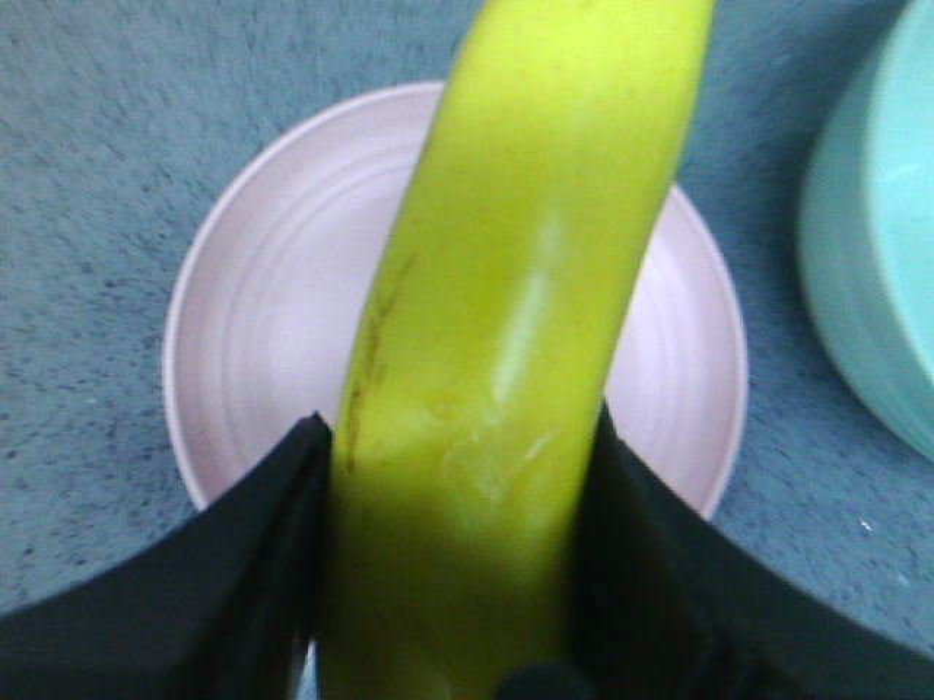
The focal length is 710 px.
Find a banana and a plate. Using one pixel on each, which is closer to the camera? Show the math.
Banana: at (501, 292), depth ≈ 9.7 cm
Plate: at (283, 255), depth ≈ 25.7 cm
Compare the depths: 9.7 < 25.7
Answer: banana
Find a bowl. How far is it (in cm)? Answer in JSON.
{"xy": [867, 197], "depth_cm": 18.8}
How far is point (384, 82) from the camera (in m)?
0.28
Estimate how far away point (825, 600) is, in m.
0.27
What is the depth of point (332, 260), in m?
0.26
